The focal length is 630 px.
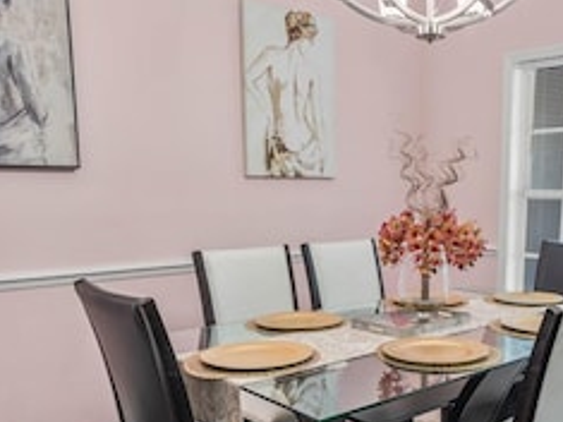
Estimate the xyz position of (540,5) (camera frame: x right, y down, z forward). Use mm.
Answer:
(1448, -1132, 3408)

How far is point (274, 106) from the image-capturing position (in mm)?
3483

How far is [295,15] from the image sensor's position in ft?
11.6

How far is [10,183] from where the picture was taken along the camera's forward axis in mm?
2806

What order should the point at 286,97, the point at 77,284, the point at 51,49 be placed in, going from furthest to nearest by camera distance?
the point at 286,97 > the point at 51,49 > the point at 77,284

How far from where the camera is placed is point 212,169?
3311 mm

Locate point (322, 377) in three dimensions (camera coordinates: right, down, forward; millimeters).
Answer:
(120, 464, 1707)

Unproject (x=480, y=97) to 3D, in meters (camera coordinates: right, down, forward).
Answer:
(1.24, -0.70, 3.80)

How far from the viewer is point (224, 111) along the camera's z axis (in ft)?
10.9

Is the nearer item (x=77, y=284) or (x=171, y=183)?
(x=77, y=284)

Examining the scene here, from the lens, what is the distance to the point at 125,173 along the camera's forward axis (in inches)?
121

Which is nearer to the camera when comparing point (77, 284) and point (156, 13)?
point (77, 284)

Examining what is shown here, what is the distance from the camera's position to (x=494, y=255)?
3693mm

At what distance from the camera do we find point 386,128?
3989mm

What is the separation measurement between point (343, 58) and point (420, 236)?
1.80m

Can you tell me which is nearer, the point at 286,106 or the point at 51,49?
the point at 51,49

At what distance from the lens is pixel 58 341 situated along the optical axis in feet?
9.54

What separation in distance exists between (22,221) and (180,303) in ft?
2.60

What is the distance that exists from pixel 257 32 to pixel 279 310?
1491mm

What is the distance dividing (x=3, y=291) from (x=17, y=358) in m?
0.29

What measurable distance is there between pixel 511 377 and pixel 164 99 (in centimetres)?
205

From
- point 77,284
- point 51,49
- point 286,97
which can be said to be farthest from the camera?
point 286,97

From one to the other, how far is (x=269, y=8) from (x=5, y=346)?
2038 mm
